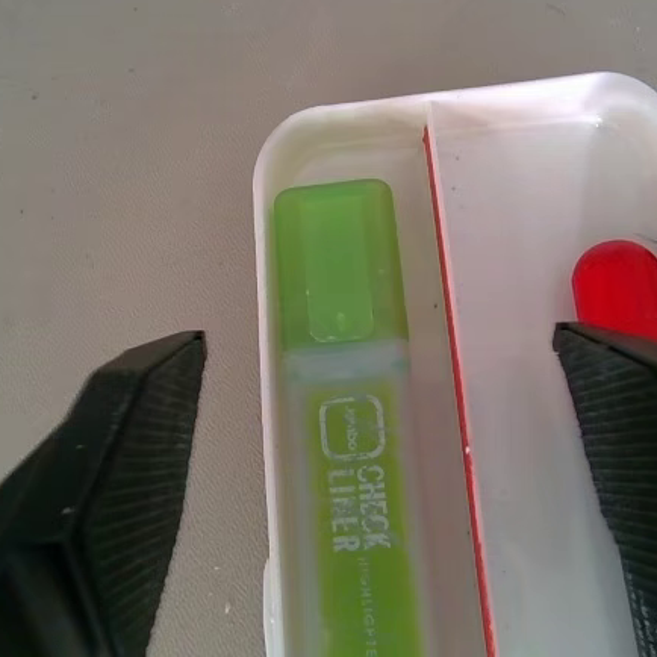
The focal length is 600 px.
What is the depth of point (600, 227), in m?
0.12
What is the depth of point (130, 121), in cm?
14.1
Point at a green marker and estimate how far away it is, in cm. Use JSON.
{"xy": [353, 603], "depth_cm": 10.1}
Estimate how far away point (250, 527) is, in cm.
11.0
